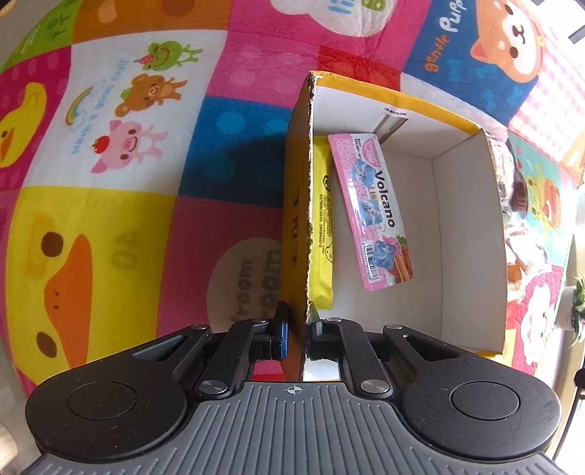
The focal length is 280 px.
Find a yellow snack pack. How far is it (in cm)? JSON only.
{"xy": [323, 227], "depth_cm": 19.0}
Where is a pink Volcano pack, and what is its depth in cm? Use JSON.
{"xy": [372, 211], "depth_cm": 19.8}
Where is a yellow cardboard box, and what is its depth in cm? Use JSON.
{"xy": [471, 233], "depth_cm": 18.7}
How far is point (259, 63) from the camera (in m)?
0.230
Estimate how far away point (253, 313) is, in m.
0.193
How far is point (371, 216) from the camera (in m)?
0.197
